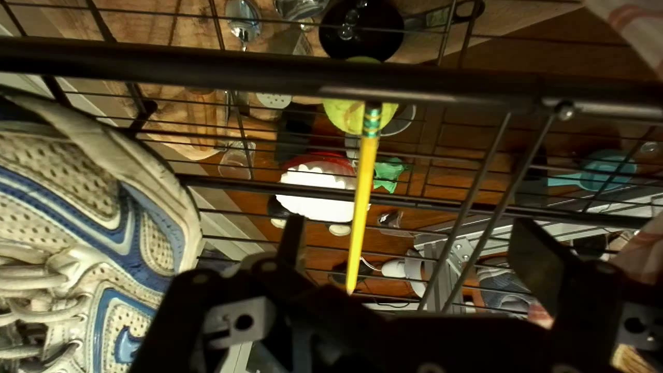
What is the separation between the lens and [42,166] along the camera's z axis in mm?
129

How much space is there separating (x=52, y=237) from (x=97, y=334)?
0.241ft

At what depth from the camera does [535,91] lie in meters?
0.135

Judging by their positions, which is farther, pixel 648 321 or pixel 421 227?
pixel 421 227

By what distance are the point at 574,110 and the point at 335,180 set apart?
41.8 cm

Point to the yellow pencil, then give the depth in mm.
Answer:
(363, 181), 181 mm

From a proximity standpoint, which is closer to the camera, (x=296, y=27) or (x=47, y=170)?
(x=47, y=170)

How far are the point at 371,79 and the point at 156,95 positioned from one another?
0.498 m

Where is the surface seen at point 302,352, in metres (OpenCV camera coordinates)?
(-0.008, 0.042, 0.098)

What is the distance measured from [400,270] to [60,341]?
709mm

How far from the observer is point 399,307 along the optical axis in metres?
0.972

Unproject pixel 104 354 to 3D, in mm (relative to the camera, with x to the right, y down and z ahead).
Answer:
(-121, 88, 201)

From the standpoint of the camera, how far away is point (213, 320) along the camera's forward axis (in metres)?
0.099

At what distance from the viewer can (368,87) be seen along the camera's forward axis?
13.9 cm

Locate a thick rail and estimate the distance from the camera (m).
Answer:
[259,72], 0.140 m

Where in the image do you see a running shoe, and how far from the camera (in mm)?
[92,232], 150 mm

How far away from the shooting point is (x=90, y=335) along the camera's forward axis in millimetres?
192

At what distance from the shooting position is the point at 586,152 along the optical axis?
557 mm

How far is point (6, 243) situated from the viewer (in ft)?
0.516

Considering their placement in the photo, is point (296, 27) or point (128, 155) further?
point (296, 27)
